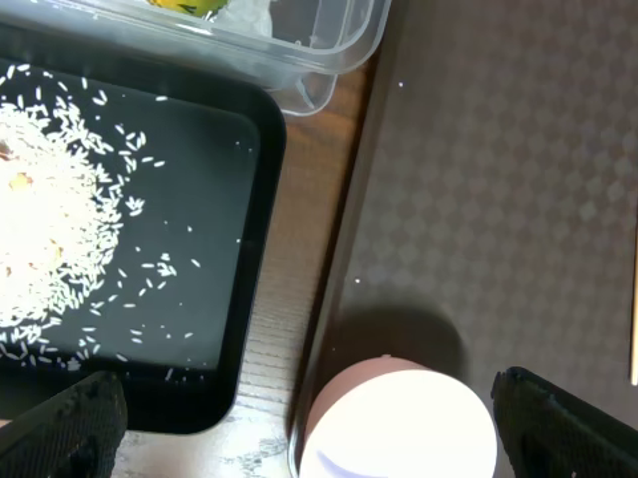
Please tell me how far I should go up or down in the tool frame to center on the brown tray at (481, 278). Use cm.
You'd move 8 cm down.

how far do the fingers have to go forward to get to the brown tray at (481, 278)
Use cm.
18 cm more.

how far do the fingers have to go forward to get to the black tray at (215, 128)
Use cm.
18 cm more.

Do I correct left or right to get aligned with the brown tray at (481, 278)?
right

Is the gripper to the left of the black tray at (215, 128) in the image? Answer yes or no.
no

